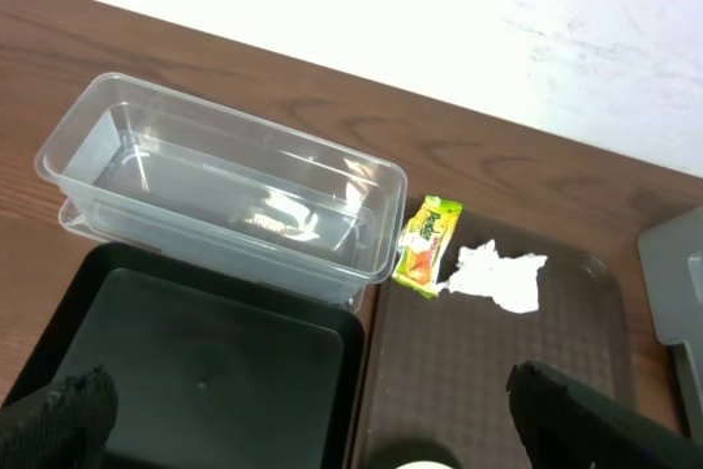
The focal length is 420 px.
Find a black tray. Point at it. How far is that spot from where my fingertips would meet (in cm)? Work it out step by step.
Where the fingertips would meet: at (305, 384), depth ≈ 9.5 cm
Black tray: at (231, 357), depth ≈ 40.1 cm
Forward = object depth - fingertip depth = 40.1 - 9.5 = 30.6 cm
Right of the fingertips ≈ -7.4 cm
Down from the fingertips ≈ 8.3 cm
Distance = √(forward² + right² + down²) = √(30.6² + (-7.4)² + 8.3²) = 32.6 cm
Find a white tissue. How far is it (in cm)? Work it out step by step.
Pixel: (491, 275)
Edge pixels: (457, 262), (537, 286)
Size in the image = √((537 - 457)² + (286 - 262)²) = 84 px
Real size ≈ 9.5 cm
Depth = focal length × real size / size in the image = 420 × 9.5 / 84 = 47.5 cm
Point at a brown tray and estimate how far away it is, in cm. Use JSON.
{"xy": [451, 344], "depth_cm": 45.3}
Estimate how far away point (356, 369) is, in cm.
40.8
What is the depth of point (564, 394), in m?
0.078
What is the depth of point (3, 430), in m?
0.063
